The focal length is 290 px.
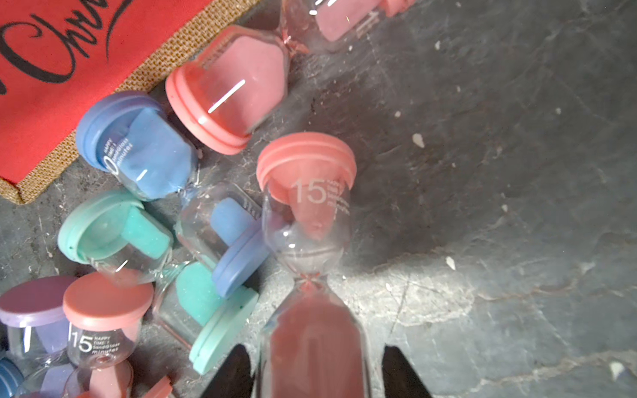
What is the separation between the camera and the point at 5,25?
0.408 feet

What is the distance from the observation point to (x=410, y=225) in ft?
0.464

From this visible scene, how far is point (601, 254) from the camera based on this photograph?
12.1cm

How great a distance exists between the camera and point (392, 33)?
129 millimetres

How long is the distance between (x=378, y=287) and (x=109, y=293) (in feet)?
0.514

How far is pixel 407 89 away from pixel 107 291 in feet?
0.648

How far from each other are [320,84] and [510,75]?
0.273 feet

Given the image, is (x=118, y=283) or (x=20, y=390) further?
(x=20, y=390)

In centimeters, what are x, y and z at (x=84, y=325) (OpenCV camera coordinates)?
(-12.6, 6.3, 15.8)

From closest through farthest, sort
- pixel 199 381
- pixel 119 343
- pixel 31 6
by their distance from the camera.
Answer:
pixel 31 6
pixel 119 343
pixel 199 381

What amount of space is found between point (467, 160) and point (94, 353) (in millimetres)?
223

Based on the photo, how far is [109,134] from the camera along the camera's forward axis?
0.450 ft

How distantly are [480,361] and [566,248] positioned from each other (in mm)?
65

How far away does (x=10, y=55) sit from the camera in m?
0.137

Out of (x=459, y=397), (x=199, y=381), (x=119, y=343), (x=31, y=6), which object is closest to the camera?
(x=31, y=6)

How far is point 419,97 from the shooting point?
130mm

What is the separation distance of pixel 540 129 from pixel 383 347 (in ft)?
0.407

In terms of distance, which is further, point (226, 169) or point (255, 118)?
point (226, 169)

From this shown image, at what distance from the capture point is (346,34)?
0.123 m

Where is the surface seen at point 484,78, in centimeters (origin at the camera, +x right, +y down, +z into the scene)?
(7.1, -4.9, 12.2)

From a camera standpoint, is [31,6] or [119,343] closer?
[31,6]

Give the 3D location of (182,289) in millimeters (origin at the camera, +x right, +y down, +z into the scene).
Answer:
(-74, 46, 160)

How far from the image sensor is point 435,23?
124 mm
